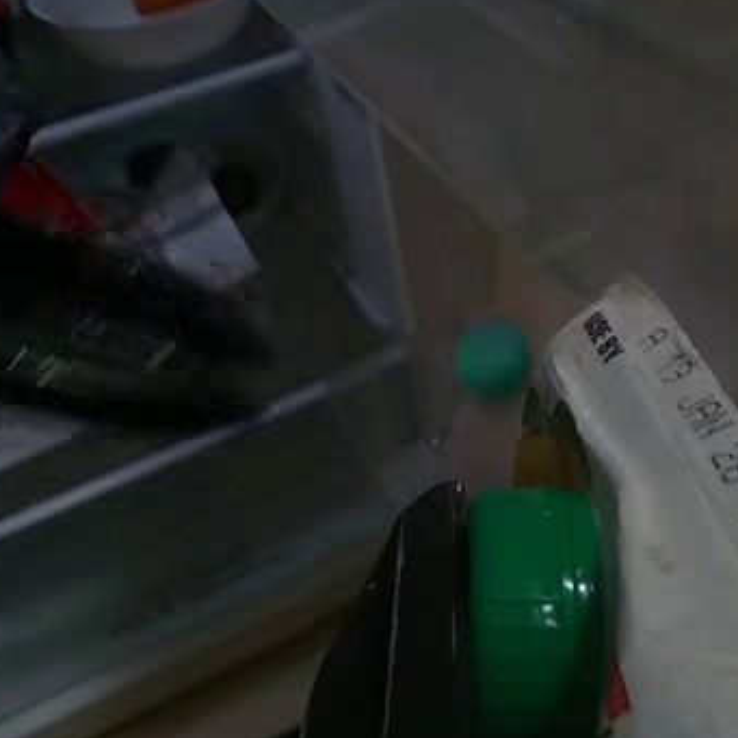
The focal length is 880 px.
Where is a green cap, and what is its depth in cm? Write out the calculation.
Pixel: (535, 546)
Edge pixels: (470, 633), (604, 633)
Size in pixels = 604 − 470 = 134 px
Physical size ≈ 1.2 cm
Depth = focal length × physical size / size in pixels = 880 × 1.2 / 134 = 7.9 cm
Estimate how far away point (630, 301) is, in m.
0.10
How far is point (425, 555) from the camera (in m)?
0.08
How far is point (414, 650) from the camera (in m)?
0.07
